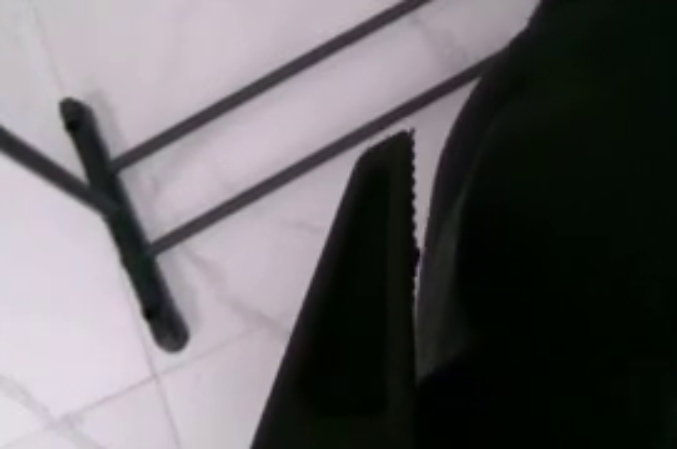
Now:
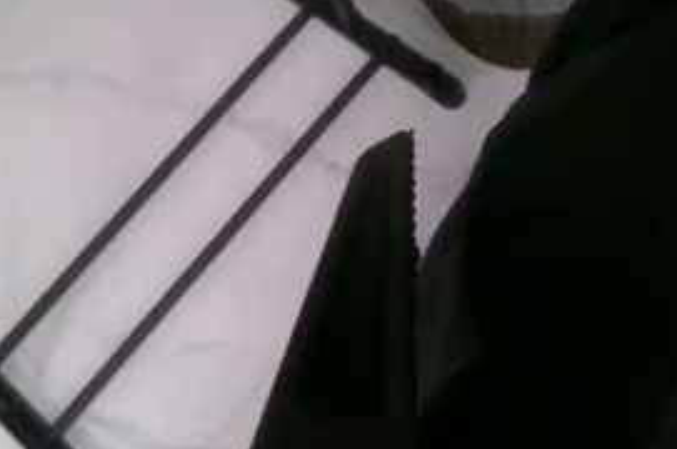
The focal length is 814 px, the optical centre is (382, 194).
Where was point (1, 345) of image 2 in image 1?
[129, 153]
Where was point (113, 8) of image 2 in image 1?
out of view
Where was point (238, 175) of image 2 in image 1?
[400, 78]
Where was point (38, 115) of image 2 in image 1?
out of view
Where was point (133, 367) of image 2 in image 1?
[240, 220]
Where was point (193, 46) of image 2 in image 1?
out of view
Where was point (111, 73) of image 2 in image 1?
out of view
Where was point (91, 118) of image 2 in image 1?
out of view
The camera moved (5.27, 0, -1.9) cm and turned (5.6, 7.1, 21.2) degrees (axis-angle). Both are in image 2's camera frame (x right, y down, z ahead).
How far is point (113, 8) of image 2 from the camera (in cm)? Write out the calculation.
Same point in image 1: out of view, so can't triangulate
Depth by eye ≈ 129.3 cm
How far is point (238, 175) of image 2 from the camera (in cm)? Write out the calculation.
Same point in image 1: (400, 78)
Lens distortion: small
Without the rotation = (400, 78) rotated by (-5.6, -7.1, -21.2) degrees = (273, 176)
Disparity in x = 273 − 238 = 35 px
Pixels from centre = 273 − 382 = -109 px
Depth = (focal length × move right − pixels from centre × move ahead) / disparity = (814 × 5.27 − (-109) × (-1.9)) / 35 = (4289.78 − 207.1) / 35 = 4082.68 / 35 = 116.6 cm
